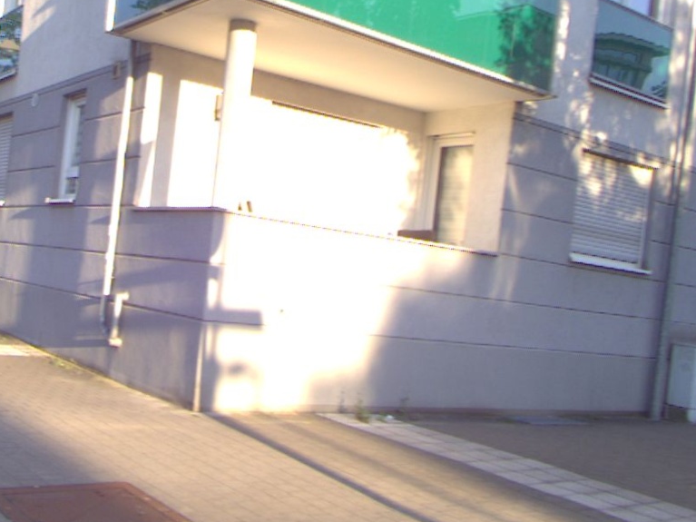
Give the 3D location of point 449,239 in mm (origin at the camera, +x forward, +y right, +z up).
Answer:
(11983, 1254, 272)

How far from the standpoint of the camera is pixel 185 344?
814cm

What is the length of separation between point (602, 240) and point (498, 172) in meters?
2.19

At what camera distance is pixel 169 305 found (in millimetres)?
8436

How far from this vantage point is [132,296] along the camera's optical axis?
900 cm

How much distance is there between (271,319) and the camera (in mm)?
8417

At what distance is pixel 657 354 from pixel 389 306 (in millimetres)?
5151

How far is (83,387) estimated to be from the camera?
28.4 feet

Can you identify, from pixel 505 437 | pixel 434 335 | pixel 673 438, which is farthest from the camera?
pixel 673 438

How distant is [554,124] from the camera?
11.2 meters

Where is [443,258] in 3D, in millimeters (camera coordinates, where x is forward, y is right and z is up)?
(9991, 978, 27)

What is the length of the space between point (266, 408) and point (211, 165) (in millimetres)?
2813

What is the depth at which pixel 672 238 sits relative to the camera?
13.1m

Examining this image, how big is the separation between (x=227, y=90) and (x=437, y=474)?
15.8ft

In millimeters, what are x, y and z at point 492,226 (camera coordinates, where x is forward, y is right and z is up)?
(10761, 1596, 377)

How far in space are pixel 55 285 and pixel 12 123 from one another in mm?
3559

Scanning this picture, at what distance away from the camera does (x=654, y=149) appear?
12668mm

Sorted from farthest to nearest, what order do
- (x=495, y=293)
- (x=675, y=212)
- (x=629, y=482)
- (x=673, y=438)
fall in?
(x=675, y=212)
(x=673, y=438)
(x=495, y=293)
(x=629, y=482)

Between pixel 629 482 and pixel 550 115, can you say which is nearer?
pixel 629 482

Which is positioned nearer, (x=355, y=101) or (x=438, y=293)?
(x=438, y=293)

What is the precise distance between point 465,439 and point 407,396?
1159 millimetres

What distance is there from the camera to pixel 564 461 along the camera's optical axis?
331 inches
